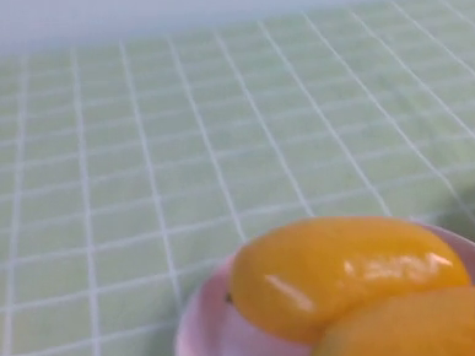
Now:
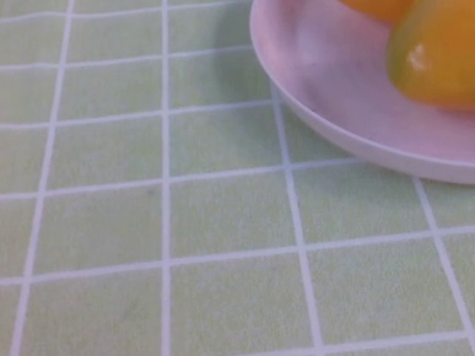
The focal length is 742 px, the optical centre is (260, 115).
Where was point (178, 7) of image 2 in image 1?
[109, 338]
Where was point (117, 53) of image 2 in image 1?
out of view
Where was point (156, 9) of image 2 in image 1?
[88, 341]
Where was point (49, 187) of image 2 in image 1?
out of view
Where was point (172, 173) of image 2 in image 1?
out of view
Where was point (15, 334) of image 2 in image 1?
out of view
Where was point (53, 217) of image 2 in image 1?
out of view
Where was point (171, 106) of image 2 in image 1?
out of view
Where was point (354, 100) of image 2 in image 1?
out of view
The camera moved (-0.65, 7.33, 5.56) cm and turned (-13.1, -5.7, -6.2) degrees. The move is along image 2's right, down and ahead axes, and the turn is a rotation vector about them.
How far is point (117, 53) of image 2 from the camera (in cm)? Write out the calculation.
Same point in image 1: out of view, so can't triangulate
Depth ≈ 35.8 cm
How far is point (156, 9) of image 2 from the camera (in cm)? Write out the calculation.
Same point in image 1: (88, 341)
Lens distortion: small
Without the rotation = (88, 341) rotated by (13.1, 5.7, 6.2) degrees = (156, 148)
Disparity in y = 148 − 9 = 139 px
Pixels from centre = 148 − 115 = 33 px
Depth = (focal length × move down − pixels from centre × move ahead) / disparity = (742 × 7.33 − 33 × 5.56) / 139 = (5438.86 − 183.48) / 139 = 5255.38 / 139 = 37.8 cm
